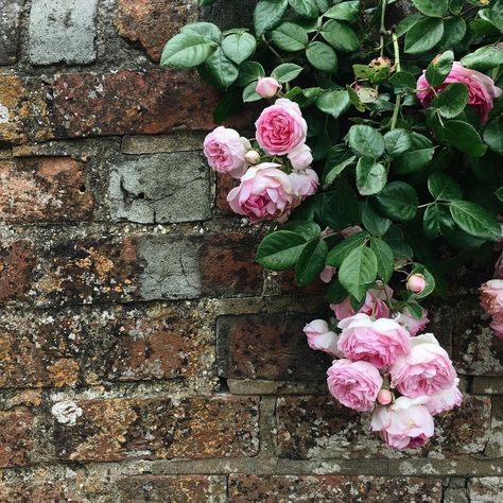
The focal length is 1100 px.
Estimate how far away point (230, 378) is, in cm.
124.0
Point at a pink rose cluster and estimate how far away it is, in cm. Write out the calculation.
Position in the image: (386, 369)
Opposite edges: (337, 310), (433, 431)
Size in pixels = sqrt((433 - 337)**2 + (431 - 310)**2) = 154 px
True size ~ 15.3 cm
Depth = focal length * true size / size in pixels = 1100 * 15.3 / 154 = 109.3 cm
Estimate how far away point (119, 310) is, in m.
1.244
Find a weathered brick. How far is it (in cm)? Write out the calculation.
Position in the image: (160, 430)
Opposite edges: (56, 434), (256, 423)
Size in pixels = sqrt((256 - 56)**2 + (434 - 423)**2) = 200 px
True size ~ 22.6 cm
Depth = focal length * true size / size in pixels = 1100 * 22.6 / 200 = 124.3 cm
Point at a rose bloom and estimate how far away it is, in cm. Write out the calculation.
Position in the image: (373, 340)
Opposite edges: (341, 334), (410, 347)
Size in pixels = sqrt((410 - 341)**2 + (347 - 334)**2) = 70 px
True size ~ 6.9 cm
Depth = focal length * true size / size in pixels = 1100 * 6.9 / 70 = 108.4 cm
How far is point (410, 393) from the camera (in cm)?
109.0
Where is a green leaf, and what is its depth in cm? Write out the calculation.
Position in the image: (187, 51)
Opposite edges: (160, 58), (214, 42)
Size in pixels = sqrt((214 - 160)**2 + (58 - 42)**2) = 56 px
True size ~ 6.0 cm
Depth = focal length * true size / size in pixels = 1100 * 6.0 / 56 = 117.9 cm
